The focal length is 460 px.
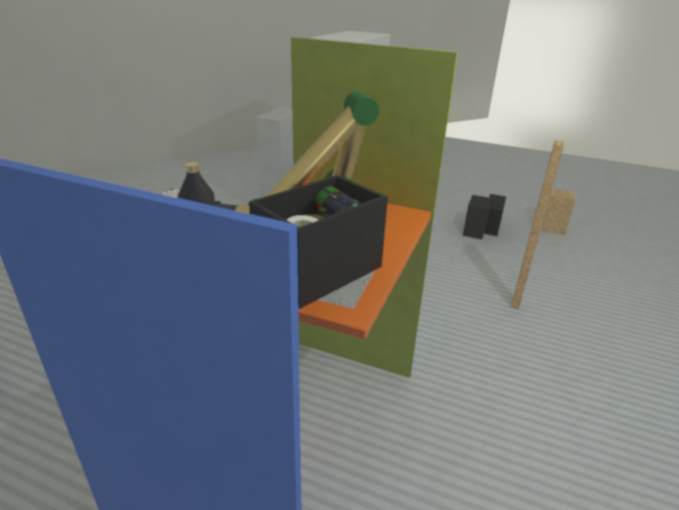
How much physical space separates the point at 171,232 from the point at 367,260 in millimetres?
703

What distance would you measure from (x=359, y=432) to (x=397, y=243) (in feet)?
2.722

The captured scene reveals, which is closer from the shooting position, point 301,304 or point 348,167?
point 301,304

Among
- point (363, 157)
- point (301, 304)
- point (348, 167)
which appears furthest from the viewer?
point (363, 157)

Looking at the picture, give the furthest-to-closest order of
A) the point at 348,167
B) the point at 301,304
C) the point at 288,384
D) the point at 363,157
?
the point at 363,157 > the point at 348,167 > the point at 301,304 > the point at 288,384

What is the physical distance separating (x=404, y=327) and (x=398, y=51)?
108.5 centimetres

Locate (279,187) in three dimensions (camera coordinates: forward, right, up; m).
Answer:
(1.330, -0.175, 0.197)

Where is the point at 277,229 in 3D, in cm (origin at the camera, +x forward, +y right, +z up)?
(54.7, -7.4, 3.1)

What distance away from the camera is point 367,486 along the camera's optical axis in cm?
162.3

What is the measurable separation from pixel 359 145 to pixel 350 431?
1107 mm

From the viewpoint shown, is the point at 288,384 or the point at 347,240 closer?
the point at 288,384

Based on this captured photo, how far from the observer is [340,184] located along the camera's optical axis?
1306 millimetres

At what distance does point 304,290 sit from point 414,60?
2.715 ft

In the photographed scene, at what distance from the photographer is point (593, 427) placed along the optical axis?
1852 millimetres

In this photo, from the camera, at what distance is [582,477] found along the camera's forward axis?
166.6cm

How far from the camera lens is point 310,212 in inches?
50.87

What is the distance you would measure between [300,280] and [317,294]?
8.4cm

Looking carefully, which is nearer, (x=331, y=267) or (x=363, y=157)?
(x=331, y=267)

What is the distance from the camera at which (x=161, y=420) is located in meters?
0.865

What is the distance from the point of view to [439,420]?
1.871 metres

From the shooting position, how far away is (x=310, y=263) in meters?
1.094

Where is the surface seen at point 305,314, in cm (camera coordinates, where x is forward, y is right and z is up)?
(112.3, -8.3, -14.5)

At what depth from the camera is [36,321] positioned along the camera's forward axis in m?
0.871
